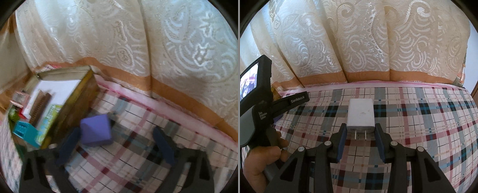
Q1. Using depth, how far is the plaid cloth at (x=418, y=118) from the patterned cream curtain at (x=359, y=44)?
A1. 0.160 m

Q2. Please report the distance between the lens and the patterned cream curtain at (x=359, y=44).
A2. 0.135 m

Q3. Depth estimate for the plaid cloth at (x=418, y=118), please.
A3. 0.126 m

